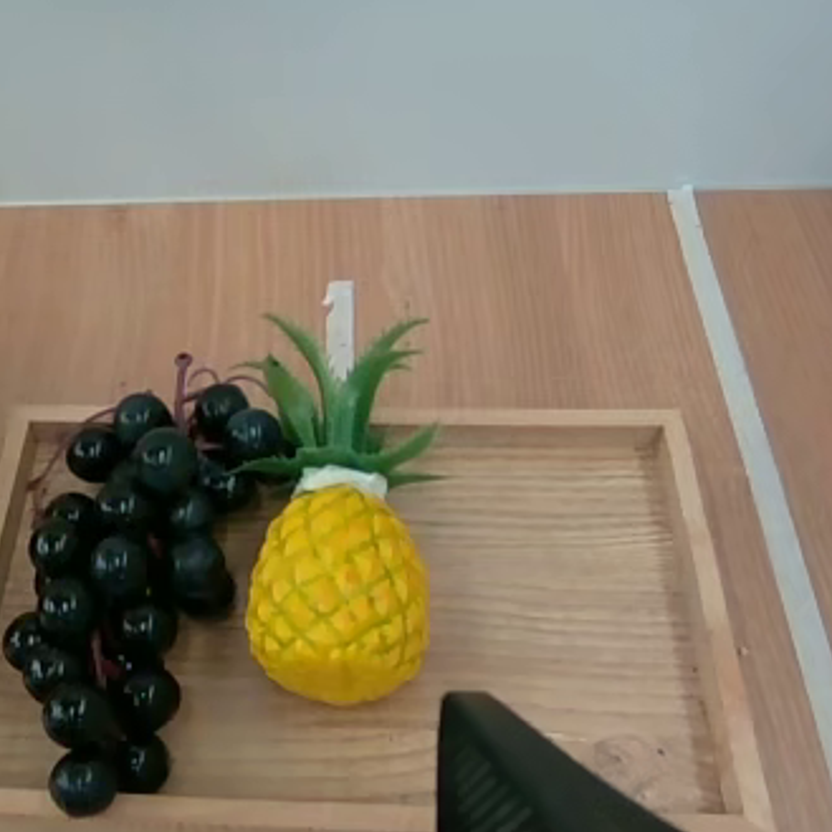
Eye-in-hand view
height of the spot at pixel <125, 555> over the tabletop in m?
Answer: It's 0.058 metres up.
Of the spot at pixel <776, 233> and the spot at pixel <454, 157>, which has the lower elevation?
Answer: It's the spot at pixel <776, 233>.
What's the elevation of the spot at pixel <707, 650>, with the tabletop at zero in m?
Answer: Its height is 0.021 metres.
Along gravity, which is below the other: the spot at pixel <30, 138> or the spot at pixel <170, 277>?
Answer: It's the spot at pixel <170, 277>.
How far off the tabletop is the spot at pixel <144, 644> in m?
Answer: Its height is 0.042 metres.
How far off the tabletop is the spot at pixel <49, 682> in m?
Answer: Its height is 0.046 metres.
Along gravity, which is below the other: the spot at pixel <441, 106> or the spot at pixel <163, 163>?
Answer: The spot at pixel <163, 163> is lower.
